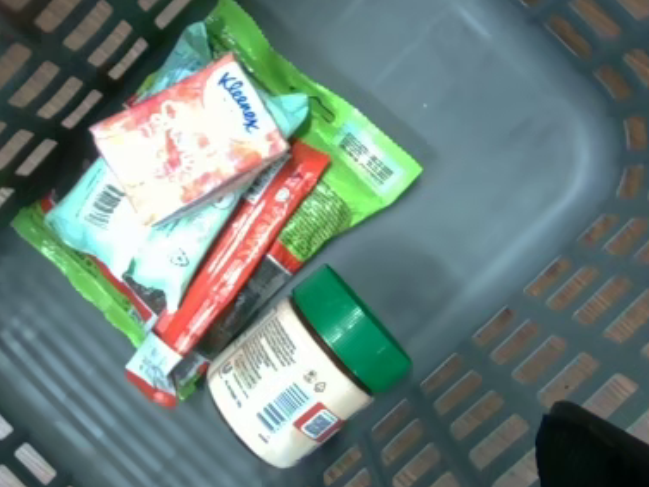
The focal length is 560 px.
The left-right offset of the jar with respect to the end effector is 16 mm to the right.
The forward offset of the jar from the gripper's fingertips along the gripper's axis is 128 mm.
